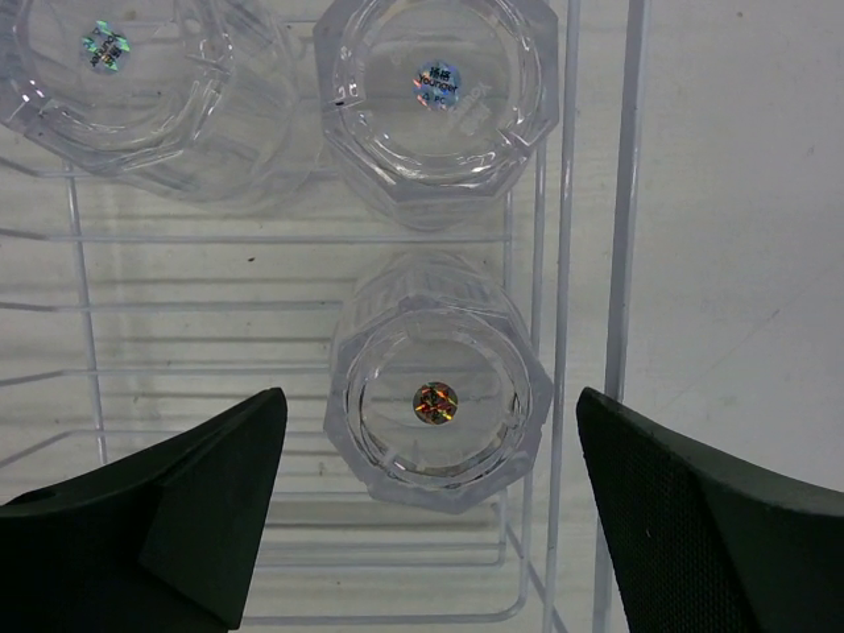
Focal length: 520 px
Only counting the approach direction, the dish rack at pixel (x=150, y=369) is forward of the fingertip plane by 6.5 cm.
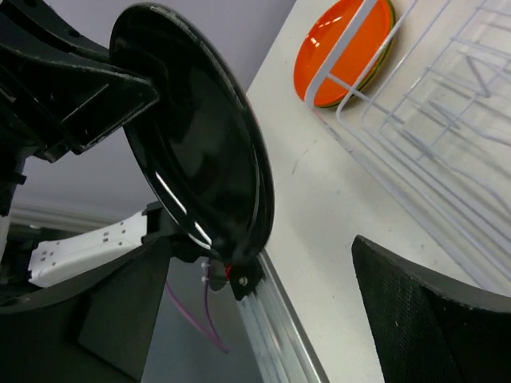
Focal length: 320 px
Only counting the approach direction, the black plate at pixel (x=197, y=144) is forward of the fingertip plane by 7.2 cm.
